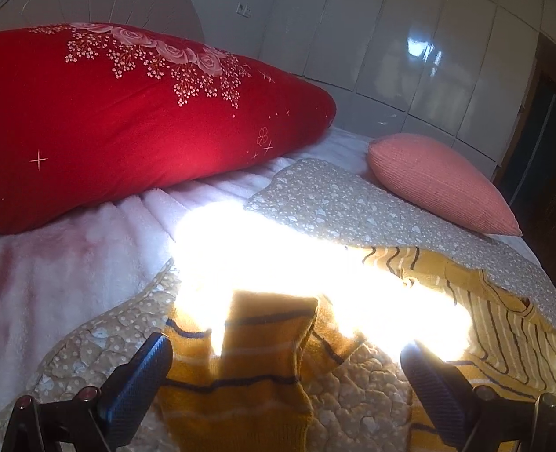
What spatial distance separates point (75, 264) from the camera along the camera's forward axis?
213mm

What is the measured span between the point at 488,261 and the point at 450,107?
69.19 inches

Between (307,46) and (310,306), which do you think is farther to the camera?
(307,46)

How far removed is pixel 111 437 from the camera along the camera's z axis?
47 mm

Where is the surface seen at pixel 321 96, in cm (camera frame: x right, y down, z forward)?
(13.9, -43.1, 81.5)

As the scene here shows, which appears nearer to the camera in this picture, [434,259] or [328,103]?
[434,259]

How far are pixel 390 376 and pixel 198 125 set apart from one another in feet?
1.123

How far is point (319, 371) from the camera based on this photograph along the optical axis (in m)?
0.183

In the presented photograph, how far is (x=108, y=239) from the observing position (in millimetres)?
251

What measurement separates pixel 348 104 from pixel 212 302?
6.843 ft

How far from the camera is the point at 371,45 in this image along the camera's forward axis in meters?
1.642

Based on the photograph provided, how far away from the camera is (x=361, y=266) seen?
32.0 centimetres

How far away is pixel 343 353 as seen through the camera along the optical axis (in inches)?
7.82

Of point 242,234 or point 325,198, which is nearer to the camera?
point 242,234

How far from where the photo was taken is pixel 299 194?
0.447 meters

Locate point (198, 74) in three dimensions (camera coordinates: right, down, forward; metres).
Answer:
(-0.101, -0.195, 0.296)

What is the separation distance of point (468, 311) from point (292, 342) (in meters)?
0.257
